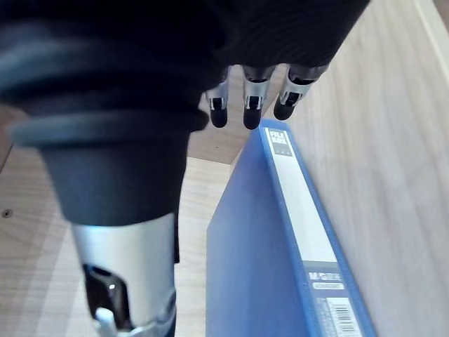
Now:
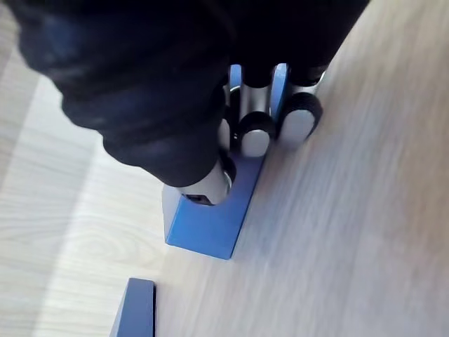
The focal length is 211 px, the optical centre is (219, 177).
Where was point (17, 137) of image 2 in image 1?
out of view
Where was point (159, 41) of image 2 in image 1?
on the gripper
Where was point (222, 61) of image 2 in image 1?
on the gripper
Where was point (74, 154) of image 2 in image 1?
out of view
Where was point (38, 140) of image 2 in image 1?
out of view
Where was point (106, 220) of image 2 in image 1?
out of view
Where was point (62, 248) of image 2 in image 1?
out of view
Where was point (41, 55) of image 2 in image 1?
on the gripper
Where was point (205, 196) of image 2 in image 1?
on the gripper
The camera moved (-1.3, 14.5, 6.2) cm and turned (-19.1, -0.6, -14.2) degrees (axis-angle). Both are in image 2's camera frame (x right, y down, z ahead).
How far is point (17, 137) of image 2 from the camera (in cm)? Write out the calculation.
Match in image 1: out of view, so can't triangulate
Estimated depth ≈ 31.4 cm
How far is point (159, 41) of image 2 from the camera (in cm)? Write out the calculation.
Match in image 1: it moves with the camera, so can't triangulate
Estimated depth ≈ 4.2 cm
